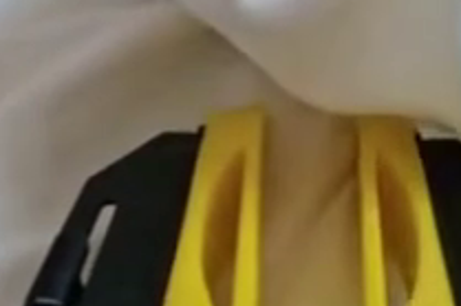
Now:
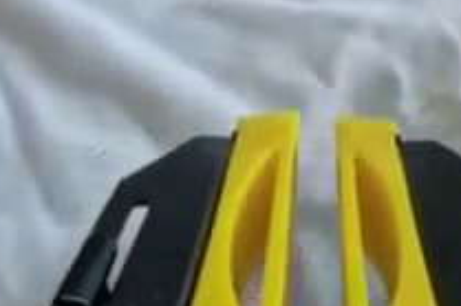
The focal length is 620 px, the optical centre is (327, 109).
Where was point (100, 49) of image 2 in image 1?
out of view
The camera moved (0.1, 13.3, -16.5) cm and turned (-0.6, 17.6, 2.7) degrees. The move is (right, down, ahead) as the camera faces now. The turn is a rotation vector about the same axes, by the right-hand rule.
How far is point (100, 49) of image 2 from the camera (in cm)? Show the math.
In image 1: out of view, so can't triangulate
Depth by eye ~ 28.6 cm
